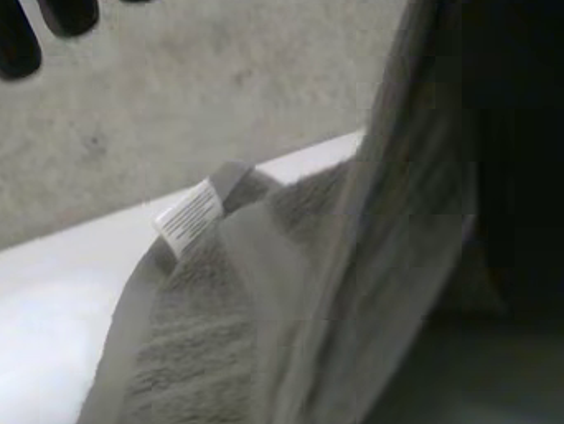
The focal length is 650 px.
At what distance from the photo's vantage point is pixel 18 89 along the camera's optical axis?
1.946ft

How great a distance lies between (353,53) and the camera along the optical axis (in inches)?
35.25

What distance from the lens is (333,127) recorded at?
878 millimetres

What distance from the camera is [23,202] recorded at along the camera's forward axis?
1.977 feet

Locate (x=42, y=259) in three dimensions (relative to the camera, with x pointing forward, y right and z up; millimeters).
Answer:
(531, -200, -40)

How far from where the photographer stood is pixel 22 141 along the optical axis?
1.965ft

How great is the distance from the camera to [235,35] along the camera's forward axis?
0.757 m

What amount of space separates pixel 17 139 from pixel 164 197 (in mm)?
170

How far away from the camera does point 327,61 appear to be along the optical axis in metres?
0.862

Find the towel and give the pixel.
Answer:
(200,403)

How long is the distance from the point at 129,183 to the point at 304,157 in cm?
21.6

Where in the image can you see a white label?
[187, 215]

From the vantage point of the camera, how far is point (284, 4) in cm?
80.4

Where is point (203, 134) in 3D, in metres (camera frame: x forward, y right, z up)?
(0.737, -0.090, 0.089)

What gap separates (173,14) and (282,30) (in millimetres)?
161
